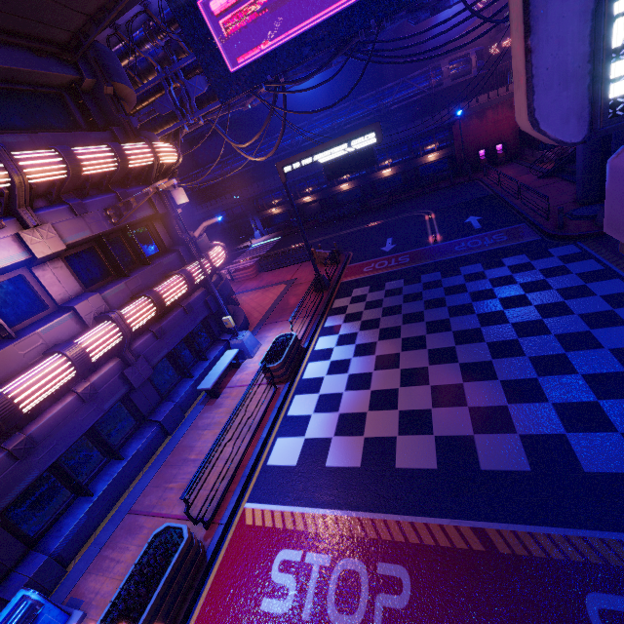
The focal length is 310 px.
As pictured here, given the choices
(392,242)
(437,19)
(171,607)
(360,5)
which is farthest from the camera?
(437,19)

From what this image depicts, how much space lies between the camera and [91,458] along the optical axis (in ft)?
31.3

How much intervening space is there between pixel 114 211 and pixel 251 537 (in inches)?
431

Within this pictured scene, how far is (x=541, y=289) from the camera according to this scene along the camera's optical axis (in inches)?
460

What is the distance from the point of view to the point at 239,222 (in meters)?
43.8

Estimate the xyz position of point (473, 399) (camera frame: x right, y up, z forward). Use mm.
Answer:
(4372, -2364, 8453)

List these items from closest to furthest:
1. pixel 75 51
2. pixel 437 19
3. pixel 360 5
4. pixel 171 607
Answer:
pixel 171 607 → pixel 75 51 → pixel 360 5 → pixel 437 19

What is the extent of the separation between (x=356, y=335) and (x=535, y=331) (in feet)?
20.4

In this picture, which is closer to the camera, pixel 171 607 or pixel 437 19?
pixel 171 607

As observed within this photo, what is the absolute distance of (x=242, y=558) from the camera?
22.6 ft

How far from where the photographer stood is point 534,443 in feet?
22.6

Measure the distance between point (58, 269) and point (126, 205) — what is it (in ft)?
11.2

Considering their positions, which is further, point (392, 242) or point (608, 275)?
point (392, 242)

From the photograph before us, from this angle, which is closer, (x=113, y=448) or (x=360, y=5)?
(x=113, y=448)

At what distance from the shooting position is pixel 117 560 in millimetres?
7672

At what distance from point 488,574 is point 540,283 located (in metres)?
10.5

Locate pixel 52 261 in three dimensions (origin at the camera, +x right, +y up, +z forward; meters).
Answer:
(-7.66, 1.48, 9.20)

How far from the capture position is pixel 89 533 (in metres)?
8.53

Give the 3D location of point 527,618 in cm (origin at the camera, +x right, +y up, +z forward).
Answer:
(326, -462, 470)

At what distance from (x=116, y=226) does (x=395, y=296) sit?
1185 centimetres

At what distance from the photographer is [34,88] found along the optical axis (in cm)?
969

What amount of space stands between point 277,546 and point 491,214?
21777 millimetres

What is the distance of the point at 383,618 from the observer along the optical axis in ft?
17.2
